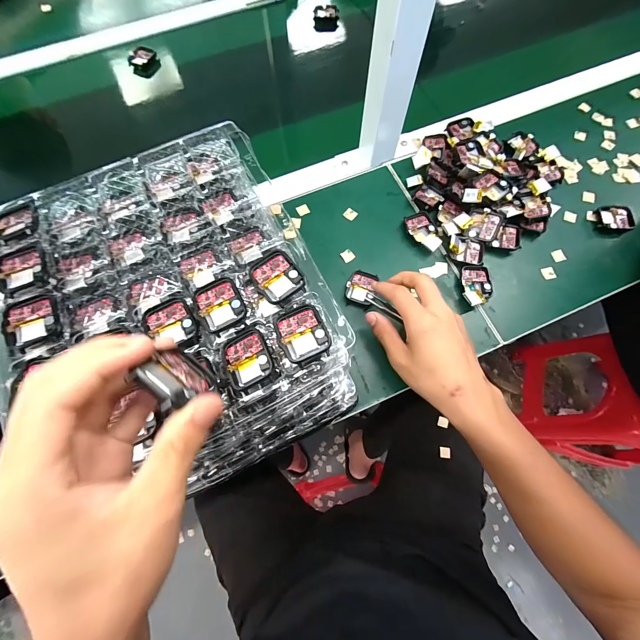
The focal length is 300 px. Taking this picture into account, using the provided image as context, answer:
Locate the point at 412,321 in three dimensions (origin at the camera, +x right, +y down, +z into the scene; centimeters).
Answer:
(8.8, 0.2, 28.5)

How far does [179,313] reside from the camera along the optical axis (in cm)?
25.2

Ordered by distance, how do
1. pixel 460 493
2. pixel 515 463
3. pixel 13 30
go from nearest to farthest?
pixel 515 463, pixel 460 493, pixel 13 30

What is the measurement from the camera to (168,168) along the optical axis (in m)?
0.312

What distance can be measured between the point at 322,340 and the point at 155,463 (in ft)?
0.433

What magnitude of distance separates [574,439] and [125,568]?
1.123m

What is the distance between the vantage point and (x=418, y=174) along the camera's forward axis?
16.61 inches

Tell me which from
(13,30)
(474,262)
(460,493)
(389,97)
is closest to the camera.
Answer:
(389,97)

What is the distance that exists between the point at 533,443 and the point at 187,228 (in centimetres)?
39.0

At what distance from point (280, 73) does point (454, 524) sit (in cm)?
94.8

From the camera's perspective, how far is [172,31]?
0.577 meters

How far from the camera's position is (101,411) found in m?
0.165

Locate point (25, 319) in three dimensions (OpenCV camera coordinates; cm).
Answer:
(-24.1, 0.0, 24.5)

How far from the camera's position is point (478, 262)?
38.4 centimetres

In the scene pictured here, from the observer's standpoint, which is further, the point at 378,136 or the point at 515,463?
the point at 378,136

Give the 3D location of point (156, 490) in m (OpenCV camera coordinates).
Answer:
(-0.077, 0.080, 0.140)

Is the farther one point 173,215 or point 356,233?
point 356,233

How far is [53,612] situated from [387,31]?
469mm

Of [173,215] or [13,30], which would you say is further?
[13,30]

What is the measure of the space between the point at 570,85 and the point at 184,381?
0.713m

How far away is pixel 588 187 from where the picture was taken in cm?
42.5

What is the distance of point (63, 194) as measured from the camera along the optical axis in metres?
0.304

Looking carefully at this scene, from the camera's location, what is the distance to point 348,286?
37.4 centimetres
